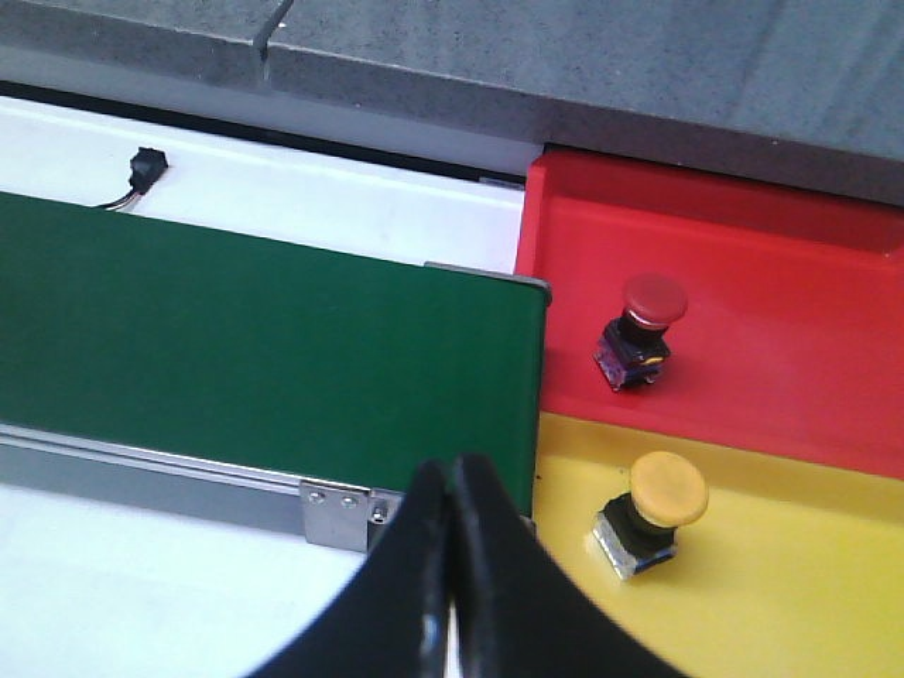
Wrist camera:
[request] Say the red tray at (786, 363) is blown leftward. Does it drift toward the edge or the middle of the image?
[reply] the middle
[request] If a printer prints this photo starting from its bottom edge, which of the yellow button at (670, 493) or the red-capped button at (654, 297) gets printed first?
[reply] the yellow button
